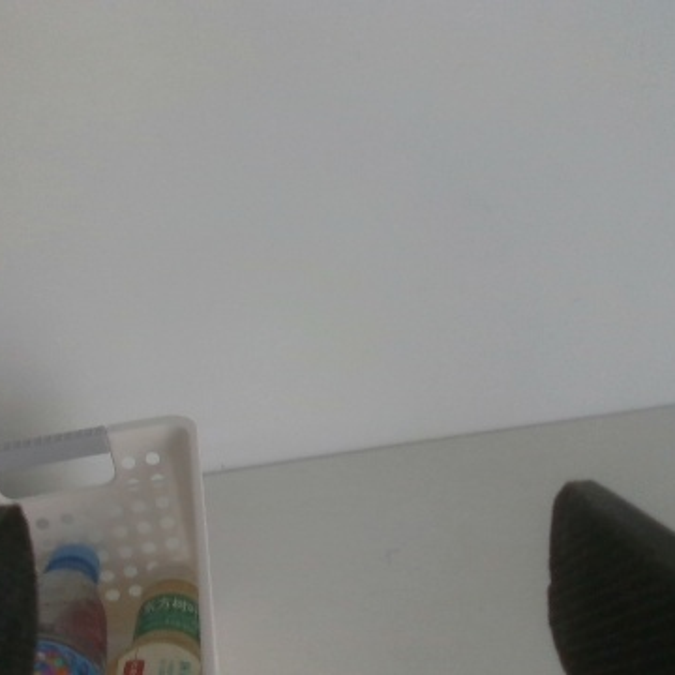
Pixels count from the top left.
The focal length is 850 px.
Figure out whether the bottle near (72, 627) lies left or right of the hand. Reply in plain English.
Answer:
I'd say left.
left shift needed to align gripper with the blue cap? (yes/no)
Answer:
yes
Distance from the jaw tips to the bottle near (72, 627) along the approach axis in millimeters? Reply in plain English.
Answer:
I'd say 257 mm.
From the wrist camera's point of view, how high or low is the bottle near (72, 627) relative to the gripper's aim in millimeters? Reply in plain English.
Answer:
Approximately 224 mm down.
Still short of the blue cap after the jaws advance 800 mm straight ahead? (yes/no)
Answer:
no
